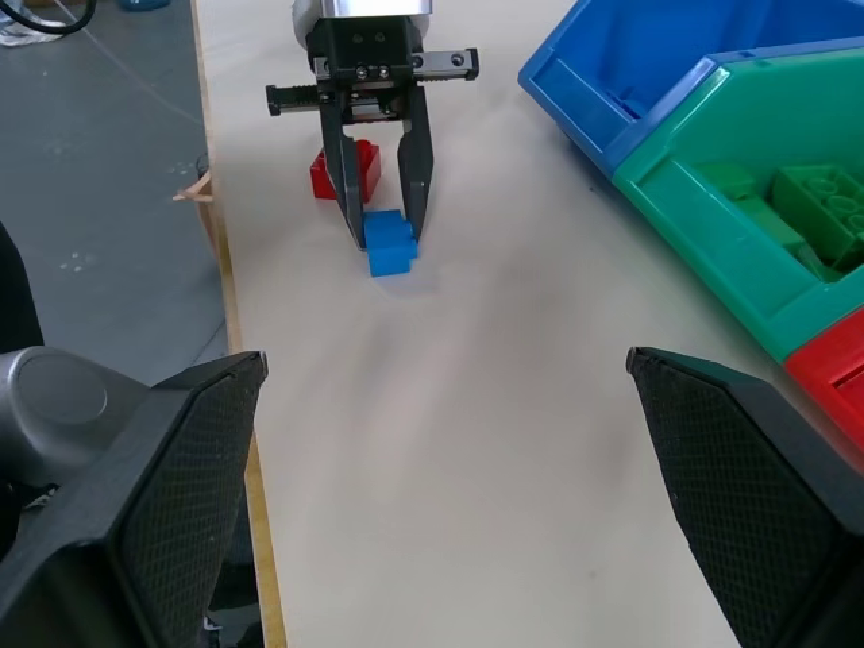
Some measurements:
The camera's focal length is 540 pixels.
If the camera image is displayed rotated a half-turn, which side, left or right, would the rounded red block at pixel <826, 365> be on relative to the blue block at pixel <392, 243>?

left

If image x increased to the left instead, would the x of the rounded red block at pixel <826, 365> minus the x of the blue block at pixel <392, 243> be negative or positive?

negative

